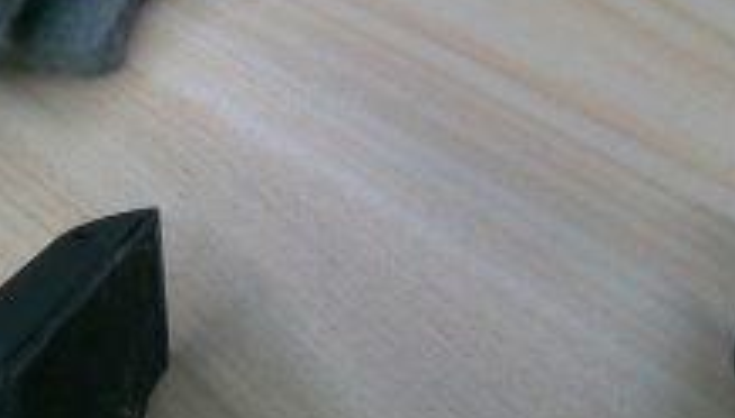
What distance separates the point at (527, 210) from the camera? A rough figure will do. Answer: I'd estimate 11 centimeters.
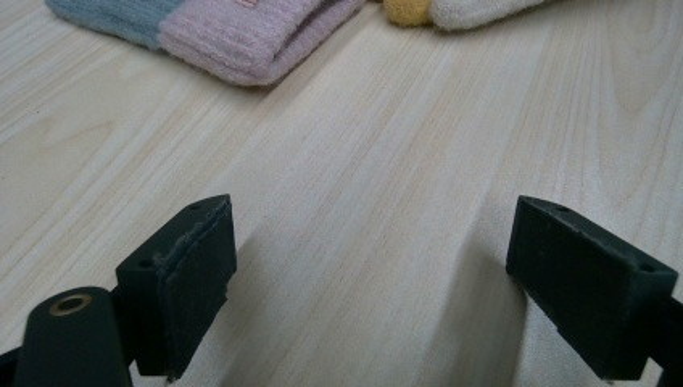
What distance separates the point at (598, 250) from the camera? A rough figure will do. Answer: I'd estimate 6 centimeters.
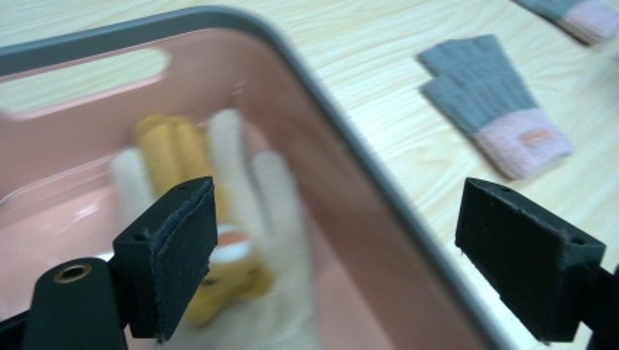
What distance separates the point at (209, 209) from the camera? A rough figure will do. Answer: I'd estimate 8 centimeters.
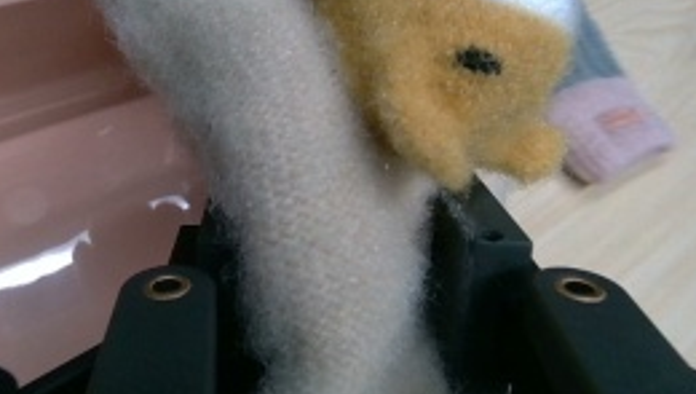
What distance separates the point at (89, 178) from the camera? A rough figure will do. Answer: I'd estimate 23 centimeters.
